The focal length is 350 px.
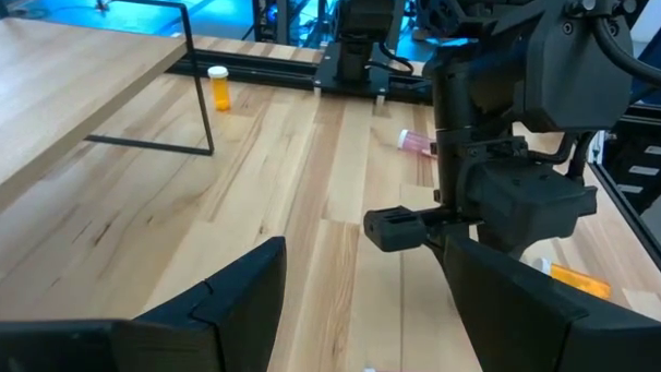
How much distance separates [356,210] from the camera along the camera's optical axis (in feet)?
1.326

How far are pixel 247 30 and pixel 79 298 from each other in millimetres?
3059

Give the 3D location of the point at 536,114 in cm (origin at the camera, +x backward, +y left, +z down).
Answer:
(-17.9, -10.5, -3.7)

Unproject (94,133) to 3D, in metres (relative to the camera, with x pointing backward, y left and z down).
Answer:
(-0.479, 0.321, -0.071)

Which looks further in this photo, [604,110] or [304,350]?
[304,350]

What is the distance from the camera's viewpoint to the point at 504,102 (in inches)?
8.30

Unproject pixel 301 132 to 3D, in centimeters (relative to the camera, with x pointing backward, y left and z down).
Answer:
(-51.6, 4.2, -7.8)

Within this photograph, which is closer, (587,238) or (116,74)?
(116,74)

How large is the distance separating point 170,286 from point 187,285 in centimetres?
1.4

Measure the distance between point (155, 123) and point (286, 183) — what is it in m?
0.230

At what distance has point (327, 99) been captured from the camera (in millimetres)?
596

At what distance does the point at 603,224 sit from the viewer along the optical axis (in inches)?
16.28

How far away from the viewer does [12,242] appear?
1.108ft

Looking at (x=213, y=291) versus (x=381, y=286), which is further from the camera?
(x=381, y=286)

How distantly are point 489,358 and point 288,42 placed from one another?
2.010m

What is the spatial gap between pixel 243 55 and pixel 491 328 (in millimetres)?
674

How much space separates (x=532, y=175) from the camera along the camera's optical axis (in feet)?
0.747

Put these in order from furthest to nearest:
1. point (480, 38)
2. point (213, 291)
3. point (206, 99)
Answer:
point (206, 99) > point (480, 38) > point (213, 291)

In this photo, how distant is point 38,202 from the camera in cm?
38.0

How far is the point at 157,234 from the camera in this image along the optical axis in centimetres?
35.9

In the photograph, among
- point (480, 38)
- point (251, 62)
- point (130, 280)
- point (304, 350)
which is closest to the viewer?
point (480, 38)

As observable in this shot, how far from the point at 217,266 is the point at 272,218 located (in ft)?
0.258

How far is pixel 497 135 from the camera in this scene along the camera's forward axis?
250 mm
